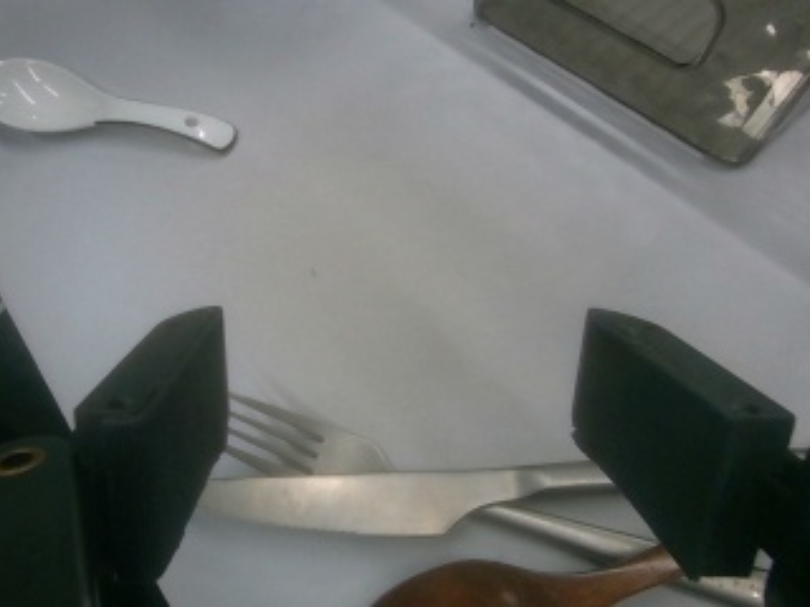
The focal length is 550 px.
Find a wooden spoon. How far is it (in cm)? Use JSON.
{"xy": [464, 582], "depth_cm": 15.6}
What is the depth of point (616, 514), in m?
0.17
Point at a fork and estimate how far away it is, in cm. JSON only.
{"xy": [310, 448], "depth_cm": 19.0}
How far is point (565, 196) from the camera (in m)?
0.23
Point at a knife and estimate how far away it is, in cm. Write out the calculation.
Location: (391, 502)
Endpoints: (405, 473), (408, 536)
Size in the image = √((408 - 405)² + (536 - 473)²) = 63 px
True size ≈ 1.9 cm
Depth = focal length × true size / size in the image = 550 × 1.9 / 63 = 16.6 cm
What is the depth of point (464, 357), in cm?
20.3
